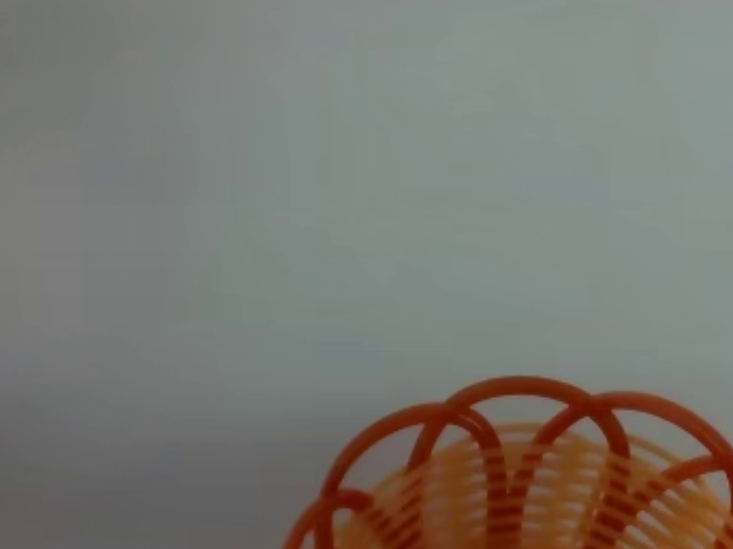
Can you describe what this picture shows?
A woven basket with a looped reddish-orange rim sits at the bottom right, partly cut off, against a plain grey surface.
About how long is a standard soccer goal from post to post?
A standard full-size soccer goal is about 7.32 metres wide between the posts.
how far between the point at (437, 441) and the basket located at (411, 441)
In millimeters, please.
around 13 millimeters
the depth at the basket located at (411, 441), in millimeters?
around 271 millimeters
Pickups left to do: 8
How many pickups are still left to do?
8 pickups
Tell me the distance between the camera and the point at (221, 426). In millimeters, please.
around 293 millimeters
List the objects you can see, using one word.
Basket
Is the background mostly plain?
Yes, it's mostly plain.
